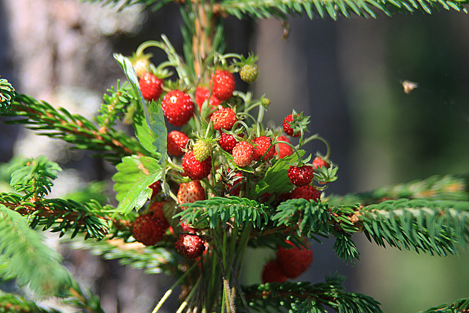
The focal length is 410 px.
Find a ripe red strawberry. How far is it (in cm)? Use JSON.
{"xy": [149, 229], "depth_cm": 15.1}
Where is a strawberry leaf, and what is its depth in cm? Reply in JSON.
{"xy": [135, 181], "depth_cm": 14.5}
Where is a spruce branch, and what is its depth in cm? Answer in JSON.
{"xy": [72, 129], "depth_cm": 16.9}
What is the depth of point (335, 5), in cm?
17.4
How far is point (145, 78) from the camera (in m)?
0.161
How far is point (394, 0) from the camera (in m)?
0.162
